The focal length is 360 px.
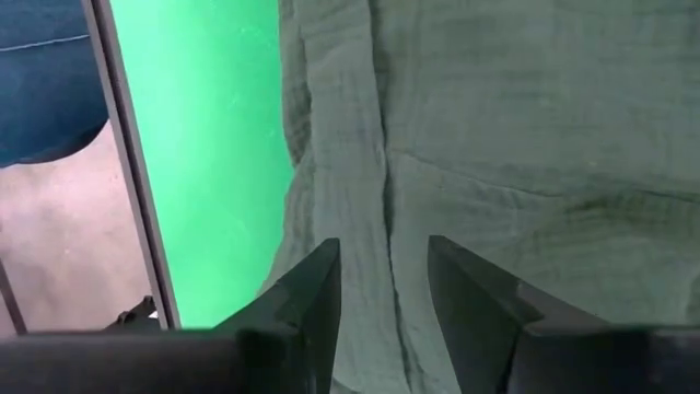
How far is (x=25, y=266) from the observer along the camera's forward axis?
1.525 m

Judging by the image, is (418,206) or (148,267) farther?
(148,267)

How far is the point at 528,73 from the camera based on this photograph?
139mm

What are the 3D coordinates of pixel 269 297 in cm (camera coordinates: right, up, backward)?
(-1.5, -1.9, -6.8)

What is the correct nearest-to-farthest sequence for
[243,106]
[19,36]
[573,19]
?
[573,19]
[243,106]
[19,36]

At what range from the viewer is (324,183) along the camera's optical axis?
17.1 cm

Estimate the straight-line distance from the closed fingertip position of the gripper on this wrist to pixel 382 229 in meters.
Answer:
0.057

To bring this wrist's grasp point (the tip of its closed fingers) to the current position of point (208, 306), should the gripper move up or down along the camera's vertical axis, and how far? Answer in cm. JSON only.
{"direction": "down", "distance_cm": 5.4}

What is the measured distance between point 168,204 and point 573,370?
223mm

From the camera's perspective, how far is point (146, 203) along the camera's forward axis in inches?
8.76

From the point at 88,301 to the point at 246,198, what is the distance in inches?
66.67

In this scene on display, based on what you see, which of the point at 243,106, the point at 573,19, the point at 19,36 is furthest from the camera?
the point at 19,36

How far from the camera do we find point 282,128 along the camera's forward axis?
17.7cm

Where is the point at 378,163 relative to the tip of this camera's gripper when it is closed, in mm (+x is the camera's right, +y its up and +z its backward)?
(3, 34, -51)

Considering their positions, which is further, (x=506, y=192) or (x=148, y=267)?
(x=148, y=267)

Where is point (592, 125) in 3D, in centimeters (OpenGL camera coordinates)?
(9.5, 2.9, -13.7)

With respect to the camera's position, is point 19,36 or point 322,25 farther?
point 19,36

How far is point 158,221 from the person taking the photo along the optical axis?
22.4 cm

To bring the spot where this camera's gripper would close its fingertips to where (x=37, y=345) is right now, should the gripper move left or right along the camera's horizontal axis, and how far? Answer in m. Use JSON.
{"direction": "left", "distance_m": 0.040}

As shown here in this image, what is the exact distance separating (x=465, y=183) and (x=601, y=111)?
57 millimetres

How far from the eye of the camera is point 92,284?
144.3cm

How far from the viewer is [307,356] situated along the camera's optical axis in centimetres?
6.7

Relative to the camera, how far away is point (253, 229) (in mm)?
208

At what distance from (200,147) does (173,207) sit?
46 mm

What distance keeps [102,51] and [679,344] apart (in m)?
0.257

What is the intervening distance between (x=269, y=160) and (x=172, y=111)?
6.4 centimetres

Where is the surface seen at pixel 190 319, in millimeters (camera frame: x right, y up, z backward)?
(-109, -83, -241)
